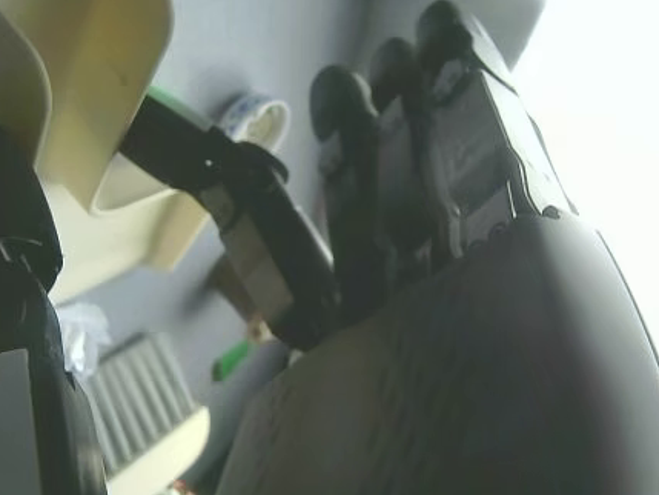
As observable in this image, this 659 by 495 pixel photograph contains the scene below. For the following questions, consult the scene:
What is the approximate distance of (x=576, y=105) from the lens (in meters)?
0.283

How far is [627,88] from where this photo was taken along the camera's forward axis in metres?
0.263

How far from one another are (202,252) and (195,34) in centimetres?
14.6

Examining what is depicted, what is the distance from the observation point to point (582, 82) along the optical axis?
0.271 m

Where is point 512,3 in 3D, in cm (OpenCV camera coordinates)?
(9.1, -12.1, 24.4)

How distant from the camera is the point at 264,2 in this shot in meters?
0.232

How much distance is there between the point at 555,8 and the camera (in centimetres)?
23.9

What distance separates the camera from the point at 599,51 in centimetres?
25.4

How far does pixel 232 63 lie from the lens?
9.40 inches

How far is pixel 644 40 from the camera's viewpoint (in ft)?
0.788

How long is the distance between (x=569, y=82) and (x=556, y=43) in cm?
2.4

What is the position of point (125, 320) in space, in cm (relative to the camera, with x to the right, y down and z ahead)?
(-11.5, 4.1, 29.4)

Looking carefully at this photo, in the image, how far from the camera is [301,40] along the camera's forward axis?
0.272m

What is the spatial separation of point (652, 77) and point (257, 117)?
0.205 m

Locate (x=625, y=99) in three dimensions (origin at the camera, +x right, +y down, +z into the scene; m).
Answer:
(0.163, -0.081, 0.267)

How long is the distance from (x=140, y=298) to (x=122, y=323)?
0.057ft

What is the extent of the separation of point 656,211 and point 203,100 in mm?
280
